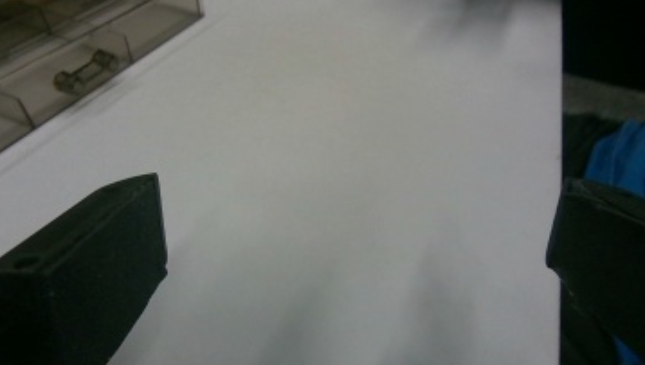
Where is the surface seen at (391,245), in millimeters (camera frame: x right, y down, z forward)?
(29, 26, 164)

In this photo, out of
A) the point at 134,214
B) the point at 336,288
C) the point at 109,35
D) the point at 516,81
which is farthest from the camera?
the point at 516,81

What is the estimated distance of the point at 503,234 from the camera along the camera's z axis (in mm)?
172

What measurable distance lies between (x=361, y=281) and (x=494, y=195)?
8.3 cm

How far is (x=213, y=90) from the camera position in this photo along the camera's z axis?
0.751 feet

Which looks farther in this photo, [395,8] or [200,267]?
[395,8]

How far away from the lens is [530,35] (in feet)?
1.009

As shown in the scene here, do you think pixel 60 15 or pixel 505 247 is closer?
pixel 505 247

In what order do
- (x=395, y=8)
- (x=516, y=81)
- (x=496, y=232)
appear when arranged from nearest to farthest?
(x=496, y=232) → (x=516, y=81) → (x=395, y=8)

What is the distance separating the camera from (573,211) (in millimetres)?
79

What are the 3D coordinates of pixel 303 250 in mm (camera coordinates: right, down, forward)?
(-8, 28, 159)

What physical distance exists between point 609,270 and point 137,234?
0.089m

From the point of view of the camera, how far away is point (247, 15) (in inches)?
11.73

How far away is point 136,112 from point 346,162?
118 millimetres

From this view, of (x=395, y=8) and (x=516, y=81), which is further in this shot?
(x=395, y=8)

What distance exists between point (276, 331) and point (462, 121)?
15.8 cm

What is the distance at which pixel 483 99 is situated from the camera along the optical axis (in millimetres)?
242

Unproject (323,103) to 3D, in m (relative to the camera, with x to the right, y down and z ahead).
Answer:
(0.000, -0.046, 0.228)

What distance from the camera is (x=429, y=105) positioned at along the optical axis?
0.233 m

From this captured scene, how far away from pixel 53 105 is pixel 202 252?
122 millimetres

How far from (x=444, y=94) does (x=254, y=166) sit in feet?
0.424

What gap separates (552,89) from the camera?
0.841ft

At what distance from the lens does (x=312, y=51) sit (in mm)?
268
